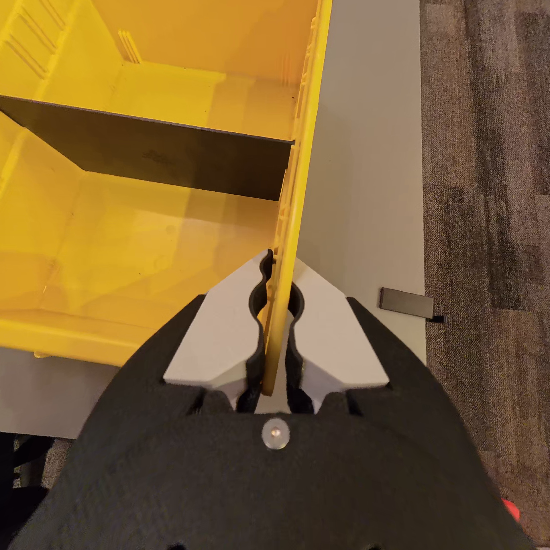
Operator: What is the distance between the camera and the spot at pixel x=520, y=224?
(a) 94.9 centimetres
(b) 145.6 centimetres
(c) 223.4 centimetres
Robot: a
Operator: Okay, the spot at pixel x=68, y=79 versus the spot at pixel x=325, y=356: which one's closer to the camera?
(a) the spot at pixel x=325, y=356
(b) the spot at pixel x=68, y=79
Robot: a
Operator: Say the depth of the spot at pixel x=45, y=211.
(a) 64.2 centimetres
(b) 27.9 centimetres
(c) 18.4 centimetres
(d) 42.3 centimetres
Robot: c
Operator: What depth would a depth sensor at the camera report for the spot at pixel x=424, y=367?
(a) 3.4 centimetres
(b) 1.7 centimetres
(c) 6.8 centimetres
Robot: c
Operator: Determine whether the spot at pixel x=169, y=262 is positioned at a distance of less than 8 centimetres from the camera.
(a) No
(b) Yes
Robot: a
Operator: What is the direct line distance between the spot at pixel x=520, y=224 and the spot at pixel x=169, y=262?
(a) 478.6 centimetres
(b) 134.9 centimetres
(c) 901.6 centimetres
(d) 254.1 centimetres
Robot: b
